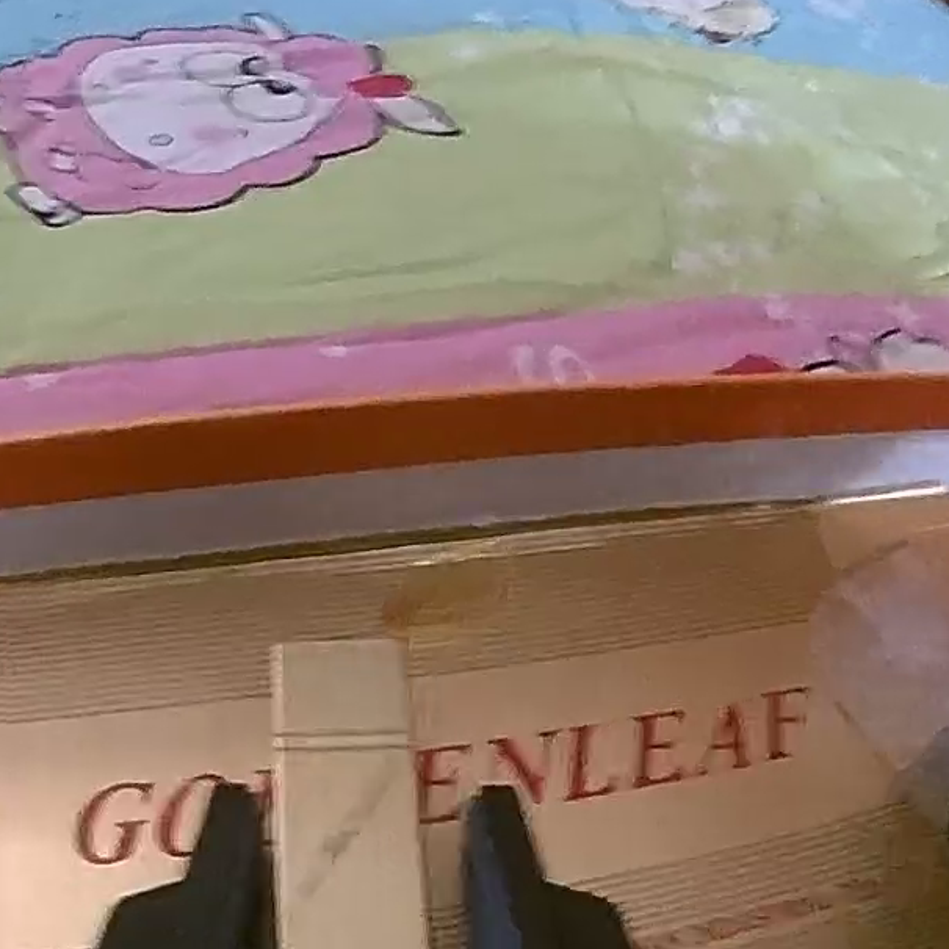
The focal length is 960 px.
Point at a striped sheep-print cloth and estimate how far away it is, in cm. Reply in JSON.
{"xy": [321, 212], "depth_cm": 20.9}
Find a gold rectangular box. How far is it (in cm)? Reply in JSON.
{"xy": [353, 885], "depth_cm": 10.8}
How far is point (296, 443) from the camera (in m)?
0.135
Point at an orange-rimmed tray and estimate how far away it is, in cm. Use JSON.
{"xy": [384, 423], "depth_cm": 13.5}
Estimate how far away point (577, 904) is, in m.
0.096
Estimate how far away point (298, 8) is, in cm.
27.0
